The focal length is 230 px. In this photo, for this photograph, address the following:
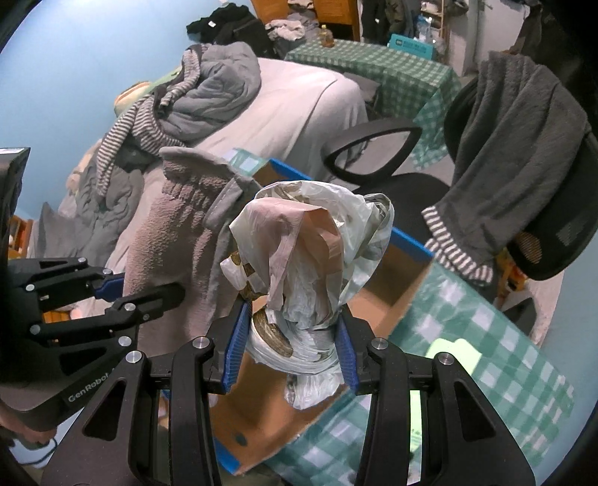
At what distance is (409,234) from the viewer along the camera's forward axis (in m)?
0.524

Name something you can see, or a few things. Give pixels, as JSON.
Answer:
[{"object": "dark grey fleece blanket", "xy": [515, 142]}, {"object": "black mesh office chair", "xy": [552, 232]}]

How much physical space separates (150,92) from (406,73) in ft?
4.506

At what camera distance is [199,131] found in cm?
89.2

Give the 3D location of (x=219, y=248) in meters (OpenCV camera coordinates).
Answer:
(-0.042, 0.004, 0.135)

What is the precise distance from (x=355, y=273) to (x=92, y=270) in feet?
0.546

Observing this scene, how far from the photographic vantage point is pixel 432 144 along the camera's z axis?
1117 mm

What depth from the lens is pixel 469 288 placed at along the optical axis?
0.248 meters

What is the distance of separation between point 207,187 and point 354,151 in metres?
1.223

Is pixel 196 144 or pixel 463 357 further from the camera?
pixel 196 144

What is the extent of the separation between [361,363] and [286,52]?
2.075 meters

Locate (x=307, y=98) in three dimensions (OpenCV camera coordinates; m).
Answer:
(0.081, -0.625, 0.861)

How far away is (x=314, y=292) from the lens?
0.279 ft

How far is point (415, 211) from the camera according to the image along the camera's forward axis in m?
0.541

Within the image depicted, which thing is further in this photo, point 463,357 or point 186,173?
point 463,357

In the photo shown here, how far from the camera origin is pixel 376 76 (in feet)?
3.476

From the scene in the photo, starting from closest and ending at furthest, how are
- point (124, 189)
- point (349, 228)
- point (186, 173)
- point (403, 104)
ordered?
1. point (349, 228)
2. point (186, 173)
3. point (124, 189)
4. point (403, 104)

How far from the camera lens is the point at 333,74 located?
3.028 ft
